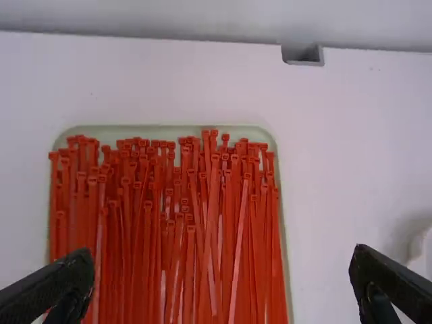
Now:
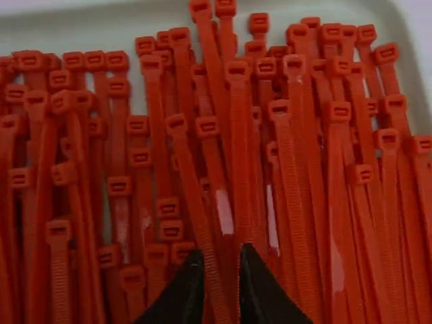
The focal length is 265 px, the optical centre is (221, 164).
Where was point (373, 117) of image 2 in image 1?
[262, 178]
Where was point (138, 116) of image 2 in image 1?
[177, 167]
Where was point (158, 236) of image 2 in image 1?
[181, 210]
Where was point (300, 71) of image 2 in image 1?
[236, 160]
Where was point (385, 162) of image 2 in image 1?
[262, 195]
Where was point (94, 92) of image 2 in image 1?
[161, 155]
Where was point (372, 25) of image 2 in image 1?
[266, 144]
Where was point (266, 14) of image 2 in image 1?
[228, 134]
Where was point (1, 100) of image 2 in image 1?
[129, 155]
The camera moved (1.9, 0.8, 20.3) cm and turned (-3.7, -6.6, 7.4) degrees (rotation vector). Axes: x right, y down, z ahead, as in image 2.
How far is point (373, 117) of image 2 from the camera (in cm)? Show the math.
Match in image 1: (262, 178)
Lens distortion: small
Corrected for the turn = (262, 178) rotated by (3.7, 6.6, -7.4) degrees = (294, 154)
Shift in x = 294 - 373 = -79 px
Pixels from centre = 294 - 221 = 73 px
Depth = (focal length * move right - pixels from centre * move ahead) / shift = (265 * 1.9 - 73 * 20.3) / (-79) = (503.5 - 1481.9) / (-79) = -978.4 / (-79) = 12.4 cm
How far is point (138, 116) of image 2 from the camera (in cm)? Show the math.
Match in image 1: (177, 167)
Lens distortion: small
Corrected for the turn = (177, 167) rotated by (3.7, 6.6, -7.4) degrees = (207, 154)
Shift in x = 207 - 138 = 69 px
Pixels from centre = 207 - 221 = -14 px
Depth = (focal length * move right - pixels from centre * move ahead) / shift = (265 * 1.9 - (-14) * 20.3) / 69 = (503.5 - (-284.2)) / 69 = 787.7 / 69 = 11.4 cm
